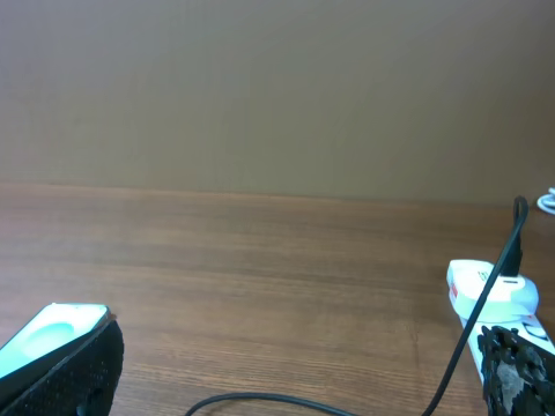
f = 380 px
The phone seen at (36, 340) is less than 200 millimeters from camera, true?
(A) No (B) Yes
(A) No
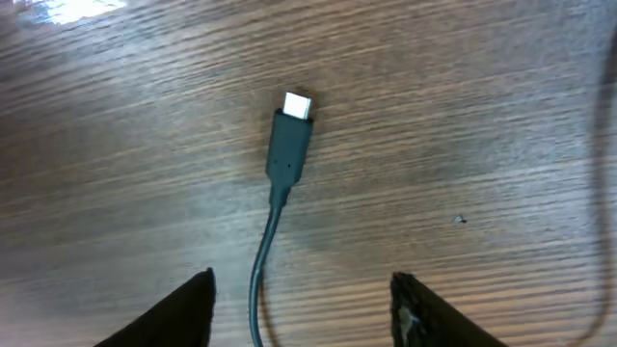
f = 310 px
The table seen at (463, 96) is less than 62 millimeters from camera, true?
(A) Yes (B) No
(B) No
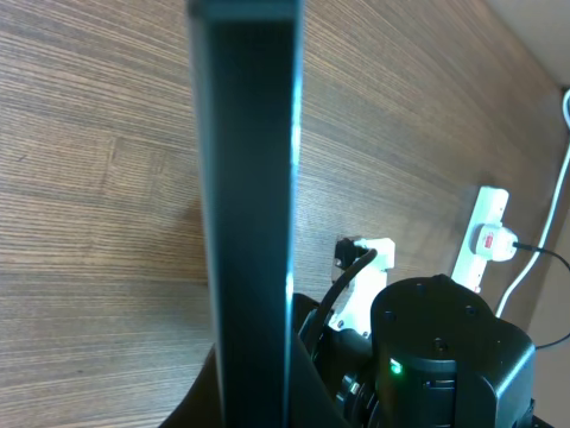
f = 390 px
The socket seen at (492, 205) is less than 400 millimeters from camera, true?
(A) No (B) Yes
(A) No
